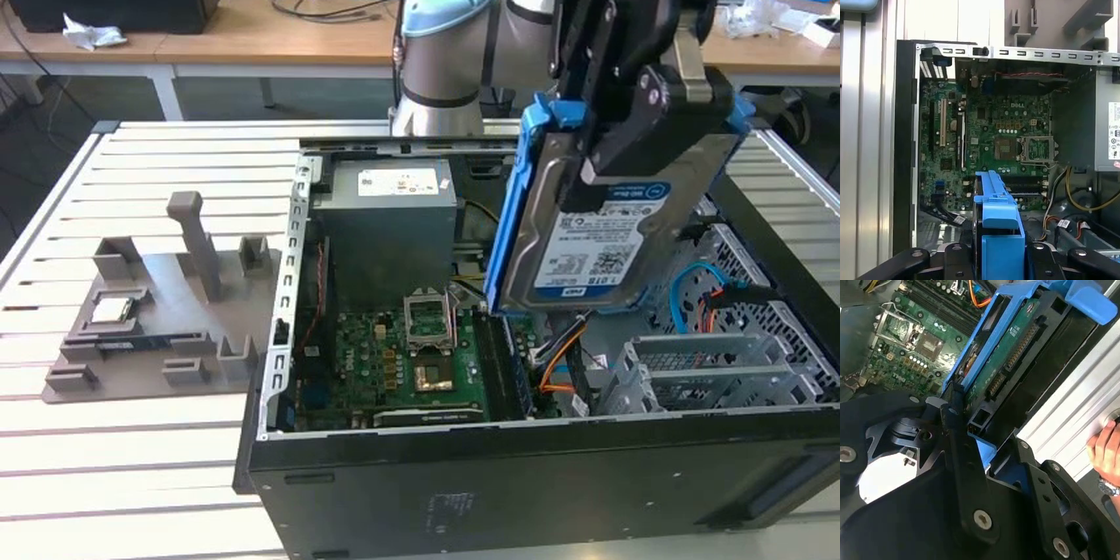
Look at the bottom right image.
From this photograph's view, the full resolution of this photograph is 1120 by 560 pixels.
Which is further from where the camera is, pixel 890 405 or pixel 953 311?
pixel 953 311

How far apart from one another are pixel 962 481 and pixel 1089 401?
462 mm

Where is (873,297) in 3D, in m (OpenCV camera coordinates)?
(-0.171, -0.198, 0.354)

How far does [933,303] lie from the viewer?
0.366m

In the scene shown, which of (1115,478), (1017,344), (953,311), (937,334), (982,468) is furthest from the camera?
(1115,478)

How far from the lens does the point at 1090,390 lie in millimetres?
465

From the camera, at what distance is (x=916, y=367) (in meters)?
0.420

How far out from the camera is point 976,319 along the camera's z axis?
0.373m

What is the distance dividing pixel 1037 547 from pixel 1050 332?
0.088 metres

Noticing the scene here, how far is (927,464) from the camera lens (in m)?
0.107

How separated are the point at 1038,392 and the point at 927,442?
0.062 metres

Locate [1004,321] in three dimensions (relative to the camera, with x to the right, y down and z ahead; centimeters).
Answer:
(1.4, -5.7, 13.5)

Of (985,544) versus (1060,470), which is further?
(1060,470)

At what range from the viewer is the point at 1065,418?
1.625ft

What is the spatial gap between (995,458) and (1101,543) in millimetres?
63

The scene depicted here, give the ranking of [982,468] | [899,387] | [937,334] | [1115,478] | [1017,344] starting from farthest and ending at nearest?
[1115,478]
[899,387]
[937,334]
[1017,344]
[982,468]

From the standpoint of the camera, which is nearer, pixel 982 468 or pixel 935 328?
pixel 982 468

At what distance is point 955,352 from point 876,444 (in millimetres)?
342

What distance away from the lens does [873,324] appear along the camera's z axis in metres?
0.363

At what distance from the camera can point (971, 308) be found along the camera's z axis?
0.369 m

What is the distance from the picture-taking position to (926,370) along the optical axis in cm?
42.0

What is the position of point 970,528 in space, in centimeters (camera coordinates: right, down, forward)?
(-0.3, 2.9, 6.2)

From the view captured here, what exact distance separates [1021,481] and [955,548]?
0.047m
